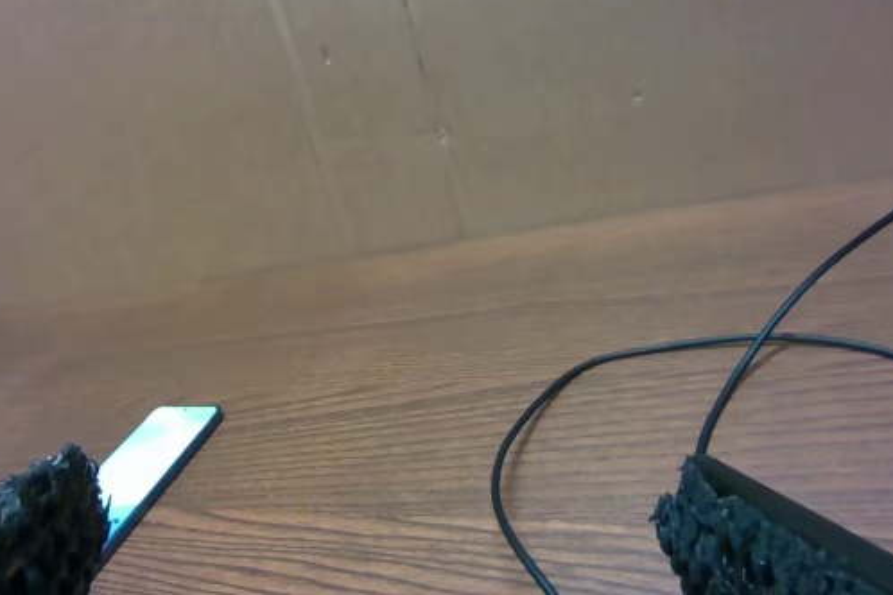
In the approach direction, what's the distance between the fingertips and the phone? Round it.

26cm

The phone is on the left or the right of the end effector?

left

